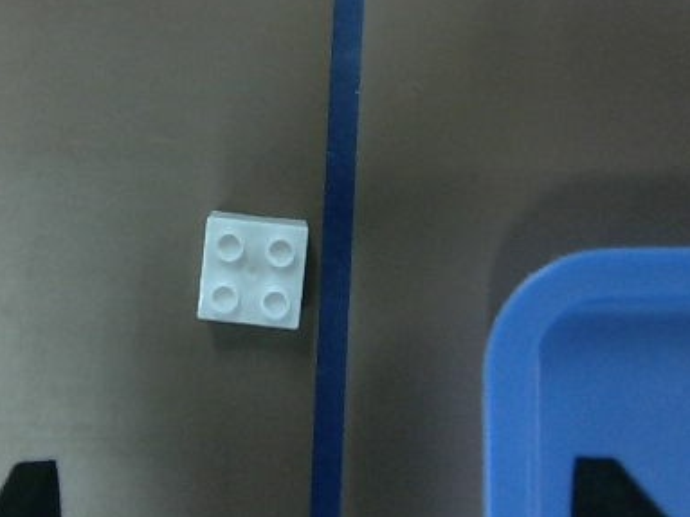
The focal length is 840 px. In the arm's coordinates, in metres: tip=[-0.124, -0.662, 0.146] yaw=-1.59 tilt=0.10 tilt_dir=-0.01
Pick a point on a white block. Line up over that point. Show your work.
White block: at (253, 254)
Spot straight below the gripper: (295, 331)
Gap right in the picture ≈ -0.014 m
Gap up in the picture ≈ 0.029 m
Picture right, in the arm's axes = (cos(yaw), sin(yaw)) = (cos(-1.59), sin(-1.59)) = (-0.019, -1.000)
Picture up, in the arm's axes = (-sin(yaw), cos(yaw)) = (1.000, -0.019)
Move = gap right * picture right + gap up * picture up = -0.014 * (-0.019, -1.000) + 0.029 * (1.000, -0.019) = (0.029, 0.013) m
Target = tip + move = (-0.124, -0.662) + (0.029, 0.013) = (-0.095, -0.649) m
Distance to move = sqrt(0.029^2 + 0.013^2) = 0.032 m
Lined up already (within 0.02 m)? 0.032 >= 0.02, so no
